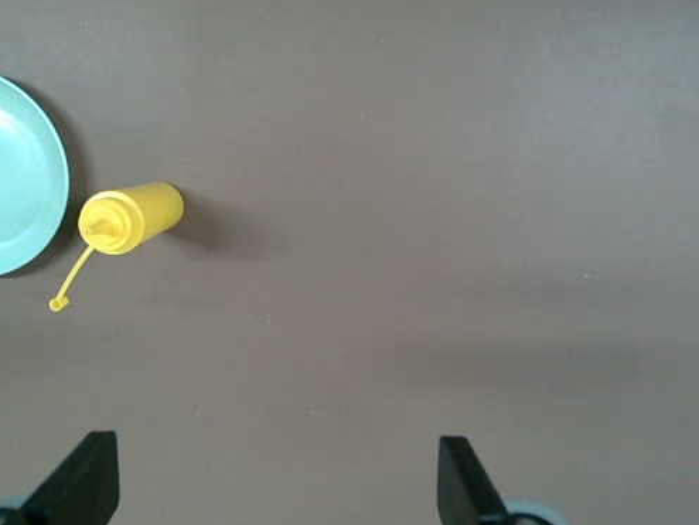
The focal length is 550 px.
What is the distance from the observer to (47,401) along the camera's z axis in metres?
0.564

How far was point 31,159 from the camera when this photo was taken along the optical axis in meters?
0.505

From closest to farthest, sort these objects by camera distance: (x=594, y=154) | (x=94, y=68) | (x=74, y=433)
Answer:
(x=94, y=68) < (x=594, y=154) < (x=74, y=433)

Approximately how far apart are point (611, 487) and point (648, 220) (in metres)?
0.294

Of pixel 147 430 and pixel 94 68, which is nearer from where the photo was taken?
pixel 94 68

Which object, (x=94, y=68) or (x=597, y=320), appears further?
(x=597, y=320)

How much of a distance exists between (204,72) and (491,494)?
18.72 inches

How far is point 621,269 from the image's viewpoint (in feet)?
1.847

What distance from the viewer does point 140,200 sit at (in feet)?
1.373

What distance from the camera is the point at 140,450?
581 mm

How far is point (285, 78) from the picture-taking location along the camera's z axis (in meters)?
0.507

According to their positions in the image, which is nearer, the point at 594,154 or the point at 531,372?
the point at 594,154

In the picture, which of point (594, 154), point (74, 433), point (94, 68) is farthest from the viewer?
point (74, 433)

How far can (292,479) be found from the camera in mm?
595

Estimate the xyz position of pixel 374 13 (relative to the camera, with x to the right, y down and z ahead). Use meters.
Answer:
(0.023, -0.230, 0.500)

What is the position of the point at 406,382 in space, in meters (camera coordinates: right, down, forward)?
(0.059, 0.125, 0.578)

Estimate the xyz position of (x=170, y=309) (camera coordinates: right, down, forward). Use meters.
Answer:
(-0.182, 0.047, 0.548)

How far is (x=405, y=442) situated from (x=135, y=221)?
1.200 feet

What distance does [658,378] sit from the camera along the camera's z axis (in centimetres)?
59.0

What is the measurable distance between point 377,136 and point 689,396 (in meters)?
0.429

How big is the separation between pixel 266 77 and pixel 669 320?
473 millimetres

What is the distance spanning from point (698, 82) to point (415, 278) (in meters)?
0.324

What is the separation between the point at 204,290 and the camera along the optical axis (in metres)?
0.546
